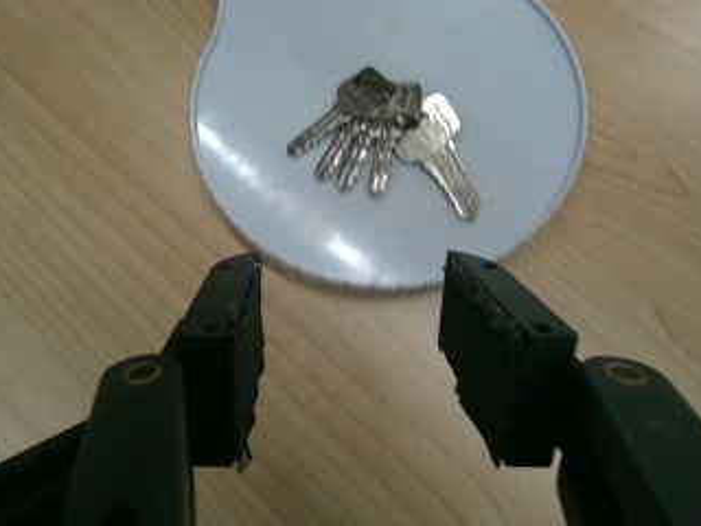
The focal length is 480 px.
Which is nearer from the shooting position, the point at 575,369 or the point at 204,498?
the point at 575,369

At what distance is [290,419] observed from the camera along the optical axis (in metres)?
0.18

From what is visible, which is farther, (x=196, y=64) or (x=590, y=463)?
(x=196, y=64)

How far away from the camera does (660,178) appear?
0.21 metres

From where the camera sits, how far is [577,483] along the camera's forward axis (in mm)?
69

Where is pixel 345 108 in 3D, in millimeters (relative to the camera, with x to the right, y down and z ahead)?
(-3, -66, 205)

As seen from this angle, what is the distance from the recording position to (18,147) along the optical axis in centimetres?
21.6

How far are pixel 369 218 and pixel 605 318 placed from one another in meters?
0.10

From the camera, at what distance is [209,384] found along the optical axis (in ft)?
0.23

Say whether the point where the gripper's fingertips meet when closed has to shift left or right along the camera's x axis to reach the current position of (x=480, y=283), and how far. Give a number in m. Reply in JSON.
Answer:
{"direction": "right", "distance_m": 0.024}

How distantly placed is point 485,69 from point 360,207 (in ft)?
0.28

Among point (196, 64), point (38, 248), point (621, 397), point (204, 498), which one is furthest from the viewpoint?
point (196, 64)

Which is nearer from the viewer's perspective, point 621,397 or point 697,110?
point 621,397

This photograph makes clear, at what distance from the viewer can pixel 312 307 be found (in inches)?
7.74

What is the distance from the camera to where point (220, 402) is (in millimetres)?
72

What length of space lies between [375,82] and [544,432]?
16.9 cm

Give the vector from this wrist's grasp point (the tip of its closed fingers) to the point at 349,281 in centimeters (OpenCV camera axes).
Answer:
(0.0, 0.1, 7.5)

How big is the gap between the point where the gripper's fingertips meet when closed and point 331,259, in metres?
0.08

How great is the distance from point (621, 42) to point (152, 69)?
22.3 cm

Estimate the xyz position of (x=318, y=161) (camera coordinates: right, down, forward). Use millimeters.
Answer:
(-14, -43, 202)

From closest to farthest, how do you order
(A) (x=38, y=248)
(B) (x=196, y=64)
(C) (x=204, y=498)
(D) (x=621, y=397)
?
(D) (x=621, y=397) < (C) (x=204, y=498) < (A) (x=38, y=248) < (B) (x=196, y=64)

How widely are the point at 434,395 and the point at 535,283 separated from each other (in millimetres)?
62

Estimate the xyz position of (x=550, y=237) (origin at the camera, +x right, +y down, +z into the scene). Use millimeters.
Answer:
(83, -11, 205)

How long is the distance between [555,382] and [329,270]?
0.12 metres

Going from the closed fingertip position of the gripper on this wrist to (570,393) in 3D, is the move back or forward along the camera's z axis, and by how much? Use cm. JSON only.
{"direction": "back", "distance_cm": 3.9}

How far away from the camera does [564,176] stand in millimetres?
200

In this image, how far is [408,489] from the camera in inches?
7.05
